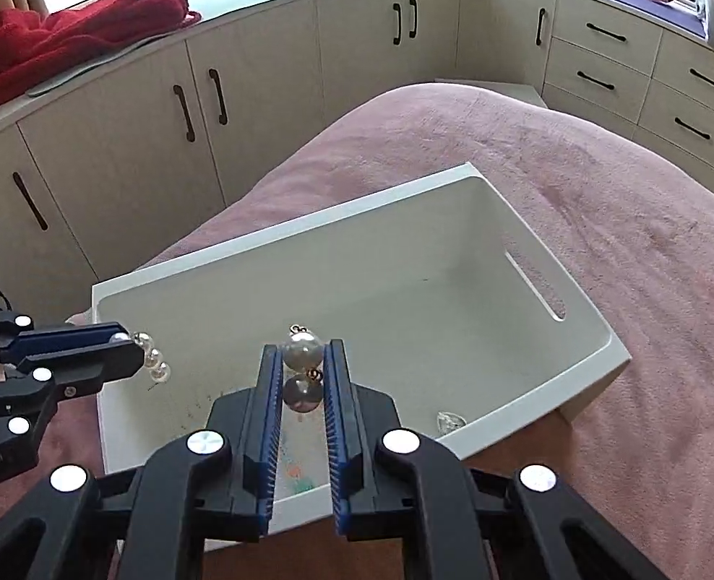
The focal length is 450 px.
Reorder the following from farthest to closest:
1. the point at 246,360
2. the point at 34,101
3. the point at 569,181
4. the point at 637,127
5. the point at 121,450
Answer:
the point at 637,127 > the point at 34,101 > the point at 569,181 > the point at 246,360 > the point at 121,450

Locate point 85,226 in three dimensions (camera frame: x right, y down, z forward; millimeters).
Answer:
(-530, -115, 747)

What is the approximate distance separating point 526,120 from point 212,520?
1.760ft

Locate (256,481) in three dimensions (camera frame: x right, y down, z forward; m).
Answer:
(-0.017, 0.034, 0.072)

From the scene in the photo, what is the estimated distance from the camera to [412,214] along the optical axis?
0.315 m

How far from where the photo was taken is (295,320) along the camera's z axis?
34.8 centimetres

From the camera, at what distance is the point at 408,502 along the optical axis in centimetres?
7.0

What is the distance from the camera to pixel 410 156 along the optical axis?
46.6 cm

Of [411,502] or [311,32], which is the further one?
[311,32]

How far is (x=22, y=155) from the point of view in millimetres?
568

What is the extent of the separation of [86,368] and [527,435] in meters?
0.281

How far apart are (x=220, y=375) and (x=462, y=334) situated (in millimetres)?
192

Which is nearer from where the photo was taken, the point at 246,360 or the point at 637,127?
the point at 246,360

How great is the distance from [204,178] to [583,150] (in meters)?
0.776

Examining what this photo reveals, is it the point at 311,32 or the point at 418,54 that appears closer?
the point at 311,32

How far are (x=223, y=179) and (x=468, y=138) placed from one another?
671mm

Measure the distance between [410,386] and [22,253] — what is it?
75.7 cm

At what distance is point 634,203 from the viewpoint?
0.406 metres

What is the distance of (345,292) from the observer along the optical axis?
0.349 m

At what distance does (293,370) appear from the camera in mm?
118

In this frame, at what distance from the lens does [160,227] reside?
0.902 metres

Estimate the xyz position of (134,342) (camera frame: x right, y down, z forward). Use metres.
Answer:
(-0.093, 0.024, 0.171)

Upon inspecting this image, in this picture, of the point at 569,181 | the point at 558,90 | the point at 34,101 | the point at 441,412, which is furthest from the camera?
the point at 558,90
